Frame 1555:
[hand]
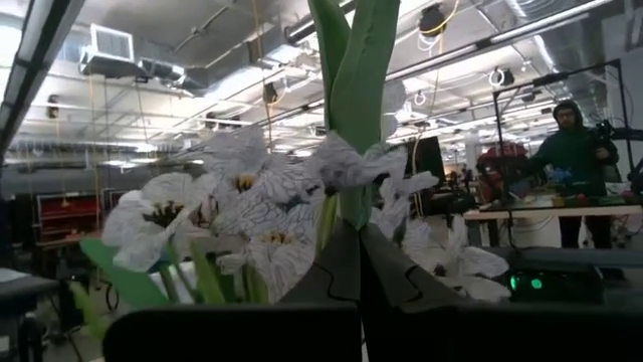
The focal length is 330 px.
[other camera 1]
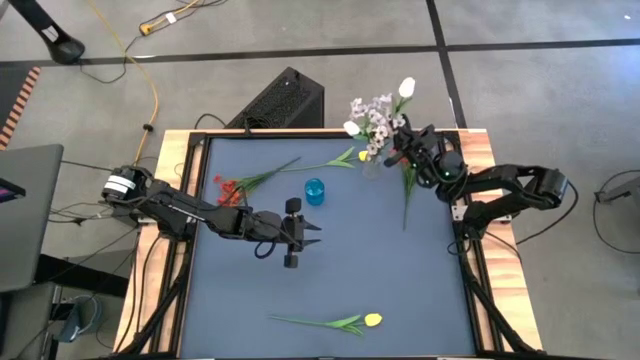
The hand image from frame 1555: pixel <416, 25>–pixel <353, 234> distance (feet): 13
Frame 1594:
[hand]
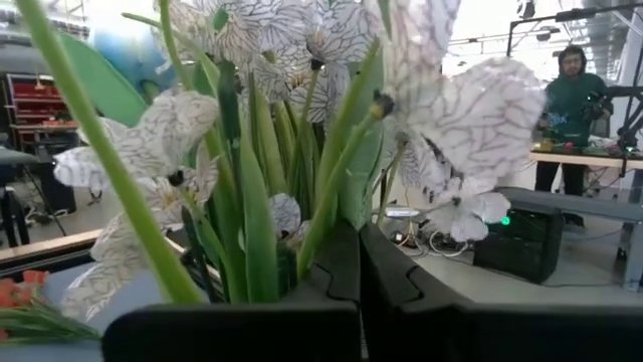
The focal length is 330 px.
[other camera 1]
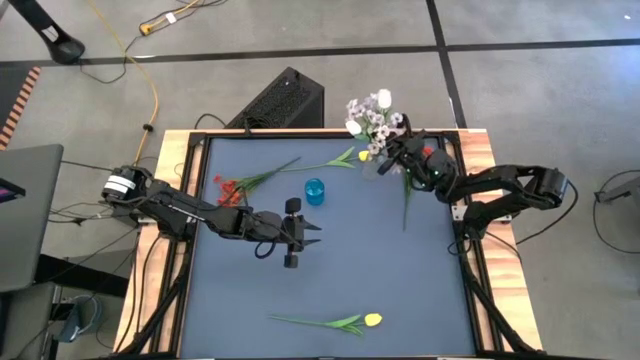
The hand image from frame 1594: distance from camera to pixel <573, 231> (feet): 9
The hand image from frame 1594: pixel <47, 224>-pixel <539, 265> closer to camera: pixel <539, 265>
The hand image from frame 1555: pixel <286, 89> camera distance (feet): 14
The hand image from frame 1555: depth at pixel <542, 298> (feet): 7
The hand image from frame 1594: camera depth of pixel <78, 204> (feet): 11
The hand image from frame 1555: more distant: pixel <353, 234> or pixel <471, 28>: pixel <471, 28>
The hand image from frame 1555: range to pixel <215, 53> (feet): 12
